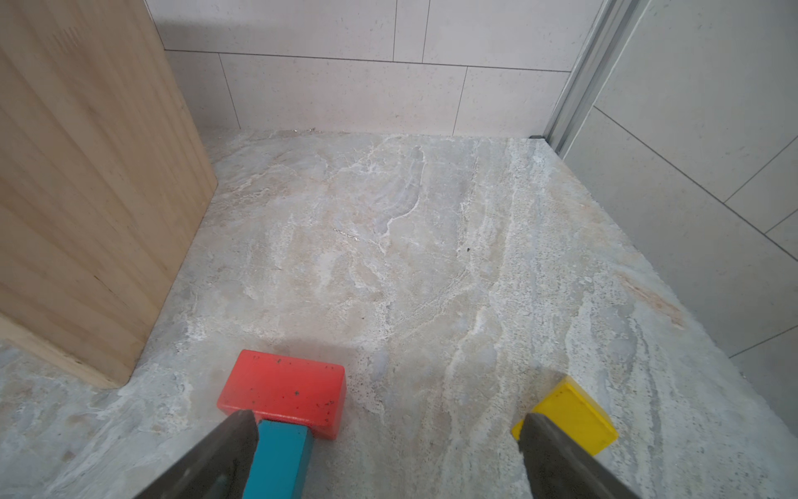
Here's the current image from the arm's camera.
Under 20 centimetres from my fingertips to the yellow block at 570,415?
Yep.
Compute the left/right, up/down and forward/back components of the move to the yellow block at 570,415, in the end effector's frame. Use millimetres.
96 millimetres to the right / 47 millimetres down / 38 millimetres forward.
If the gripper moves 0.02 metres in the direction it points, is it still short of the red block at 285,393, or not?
Yep.
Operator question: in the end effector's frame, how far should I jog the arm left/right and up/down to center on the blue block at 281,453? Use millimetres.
51 millimetres to the left / 46 millimetres down.
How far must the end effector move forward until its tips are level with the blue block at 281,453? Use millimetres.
Roughly 17 millimetres.
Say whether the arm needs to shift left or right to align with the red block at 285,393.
Left.
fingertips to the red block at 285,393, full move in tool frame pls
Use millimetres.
54 millimetres to the left / 33 millimetres down / 37 millimetres forward.
